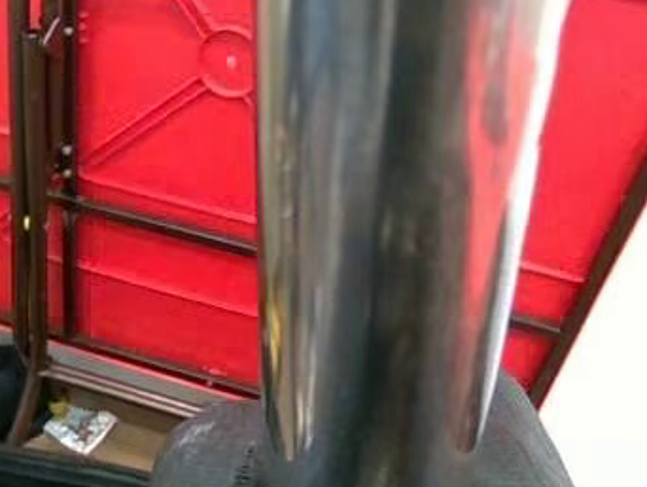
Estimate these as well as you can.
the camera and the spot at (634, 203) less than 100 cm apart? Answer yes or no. yes
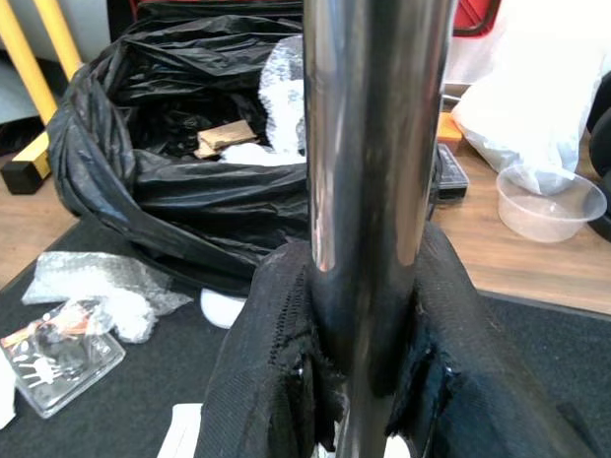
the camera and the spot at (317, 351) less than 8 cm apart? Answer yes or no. yes
